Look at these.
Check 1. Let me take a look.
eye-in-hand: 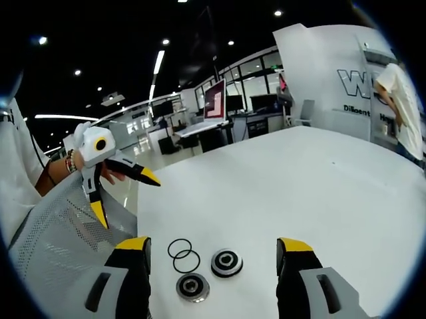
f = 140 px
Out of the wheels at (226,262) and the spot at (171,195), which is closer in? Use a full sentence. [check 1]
Of the spot at (171,195) and the wheels at (226,262), the one nearer the lens is the wheels at (226,262).
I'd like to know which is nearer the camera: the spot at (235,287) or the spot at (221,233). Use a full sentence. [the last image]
The spot at (235,287) and the spot at (221,233) differ in depth, and the closer of them is the spot at (235,287).
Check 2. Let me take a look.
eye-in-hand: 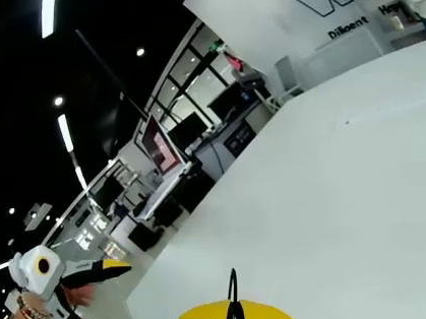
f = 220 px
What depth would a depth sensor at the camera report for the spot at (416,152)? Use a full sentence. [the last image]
Judging by eye, the spot at (416,152) is 0.193 meters from the camera.
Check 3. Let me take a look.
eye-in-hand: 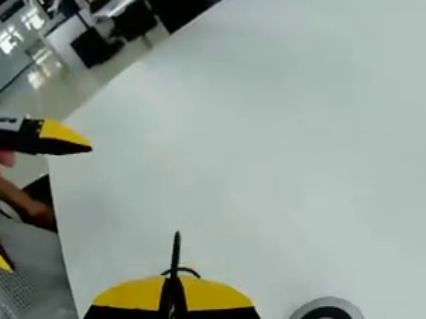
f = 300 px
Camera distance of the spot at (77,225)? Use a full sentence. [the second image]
Measured from the camera, the spot at (77,225) is 4.607 meters away.
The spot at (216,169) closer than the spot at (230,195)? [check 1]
No
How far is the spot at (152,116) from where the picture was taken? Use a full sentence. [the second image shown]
The photo places the spot at (152,116) at a depth of 0.794 meters.
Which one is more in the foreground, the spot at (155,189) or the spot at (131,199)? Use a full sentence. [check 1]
Out of the spot at (155,189) and the spot at (131,199), closest to the camera is the spot at (155,189).
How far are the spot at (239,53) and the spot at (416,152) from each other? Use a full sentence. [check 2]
A straight line from the spot at (239,53) to the spot at (416,152) would be 2.546 meters long.
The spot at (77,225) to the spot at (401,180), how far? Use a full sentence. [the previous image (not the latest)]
distance from the spot at (77,225) to the spot at (401,180) is roughly 6.046 meters
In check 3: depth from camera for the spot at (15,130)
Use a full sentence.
The photo places the spot at (15,130) at a depth of 0.216 meters.
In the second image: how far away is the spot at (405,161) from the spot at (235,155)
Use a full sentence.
Going straight from the spot at (235,155) to the spot at (405,161) covers 2.105 meters.
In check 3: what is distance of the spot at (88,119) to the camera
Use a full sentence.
The camera is separated from the spot at (88,119) by 0.449 meters.
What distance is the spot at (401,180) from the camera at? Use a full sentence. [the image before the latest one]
In camera coordinates, the spot at (401,180) has a depth of 0.185 meters.
